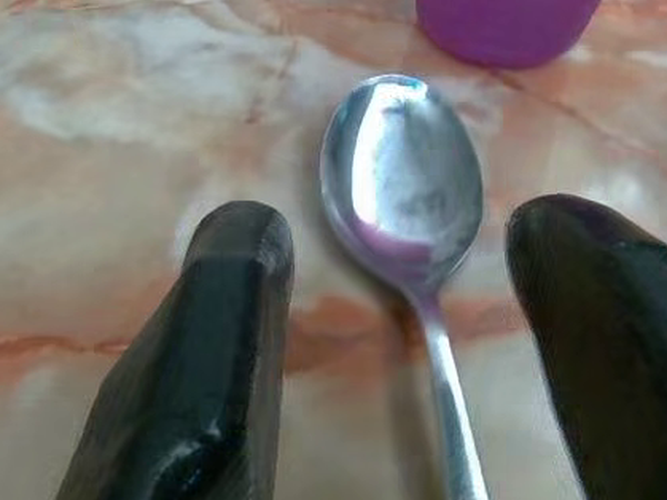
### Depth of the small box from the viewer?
Small box not found

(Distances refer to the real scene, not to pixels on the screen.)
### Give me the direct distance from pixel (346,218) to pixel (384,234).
10 mm

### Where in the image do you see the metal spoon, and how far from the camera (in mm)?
(406,187), 155 mm

